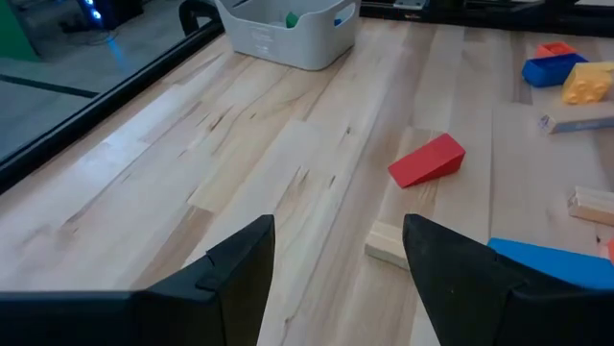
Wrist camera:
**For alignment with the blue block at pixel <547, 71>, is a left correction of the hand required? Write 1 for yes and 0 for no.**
0

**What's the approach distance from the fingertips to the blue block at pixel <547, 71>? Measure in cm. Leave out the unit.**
29.4

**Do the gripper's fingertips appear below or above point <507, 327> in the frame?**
above

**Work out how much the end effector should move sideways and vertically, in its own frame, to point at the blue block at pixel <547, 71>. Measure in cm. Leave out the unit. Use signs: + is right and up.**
27.4, 4.7

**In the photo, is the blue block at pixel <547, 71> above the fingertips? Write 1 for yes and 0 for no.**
1

